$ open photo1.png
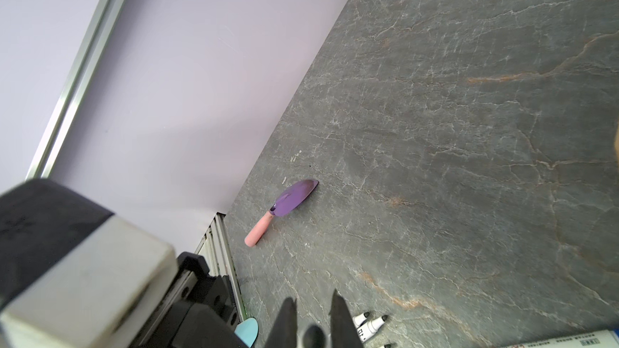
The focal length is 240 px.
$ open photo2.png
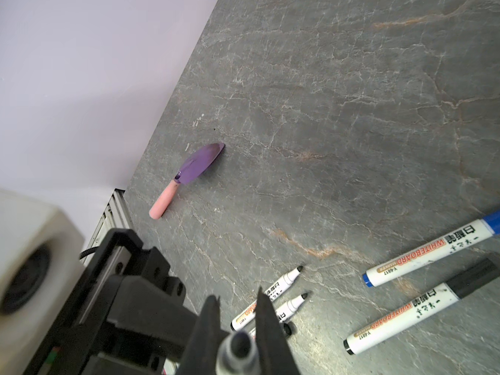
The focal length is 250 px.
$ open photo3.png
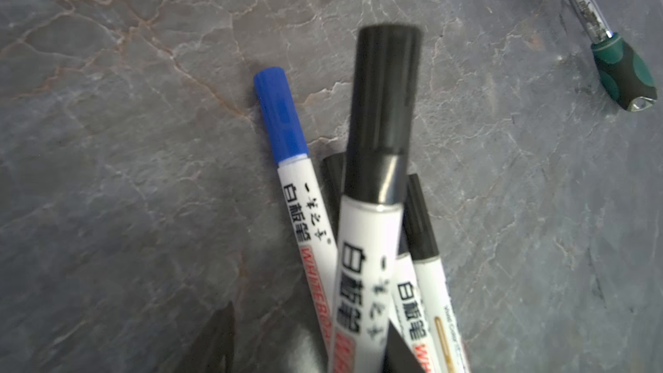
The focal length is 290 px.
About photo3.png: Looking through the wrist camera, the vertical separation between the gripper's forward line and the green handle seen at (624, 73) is 4.3cm up.
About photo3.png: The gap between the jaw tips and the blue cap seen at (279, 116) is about 6.9cm.
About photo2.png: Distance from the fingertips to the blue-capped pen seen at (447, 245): 20.5cm.
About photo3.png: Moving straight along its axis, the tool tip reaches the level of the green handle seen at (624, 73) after 16.7cm.
